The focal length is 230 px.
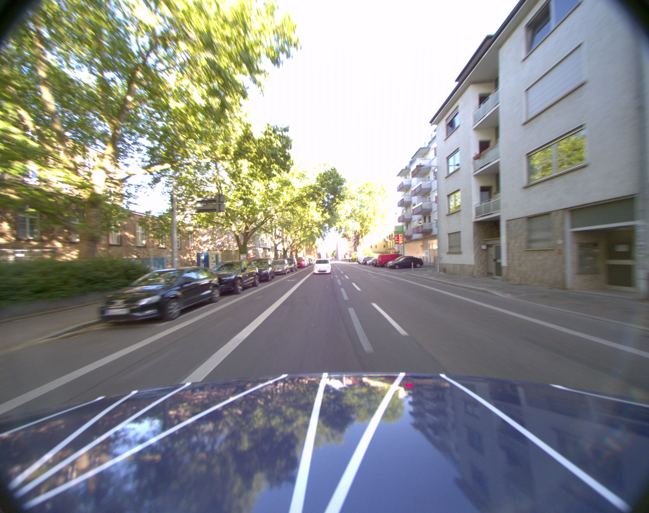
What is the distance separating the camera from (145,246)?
29.7 m

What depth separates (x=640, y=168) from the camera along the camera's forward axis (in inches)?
252

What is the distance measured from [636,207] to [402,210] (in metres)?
38.1

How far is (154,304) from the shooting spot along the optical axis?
5.88 metres

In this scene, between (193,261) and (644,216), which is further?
(193,261)

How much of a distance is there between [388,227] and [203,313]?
238 ft

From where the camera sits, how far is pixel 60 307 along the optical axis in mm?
7171

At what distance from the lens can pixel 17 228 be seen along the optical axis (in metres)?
17.5

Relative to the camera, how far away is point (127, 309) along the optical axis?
5521mm

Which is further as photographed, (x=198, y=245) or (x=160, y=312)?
(x=198, y=245)

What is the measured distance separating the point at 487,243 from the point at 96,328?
17540 millimetres

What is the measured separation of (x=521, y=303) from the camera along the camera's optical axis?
8.17 m

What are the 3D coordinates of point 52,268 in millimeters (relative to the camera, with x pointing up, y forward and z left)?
(-339, 7788, 9328)

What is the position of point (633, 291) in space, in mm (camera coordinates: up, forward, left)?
(-1102, 7692, -10393)

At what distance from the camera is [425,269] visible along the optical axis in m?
26.1

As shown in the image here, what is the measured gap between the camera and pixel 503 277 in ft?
38.5

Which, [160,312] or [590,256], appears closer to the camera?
[160,312]

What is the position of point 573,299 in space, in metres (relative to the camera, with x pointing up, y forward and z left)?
(-1.43, 7.99, -8.68)

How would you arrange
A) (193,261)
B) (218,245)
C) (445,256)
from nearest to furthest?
(445,256)
(193,261)
(218,245)

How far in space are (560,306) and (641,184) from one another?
3.95 meters

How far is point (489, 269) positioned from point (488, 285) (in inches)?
121

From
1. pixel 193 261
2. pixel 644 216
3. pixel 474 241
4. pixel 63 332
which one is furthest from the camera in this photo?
pixel 193 261

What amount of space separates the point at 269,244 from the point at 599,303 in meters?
48.6
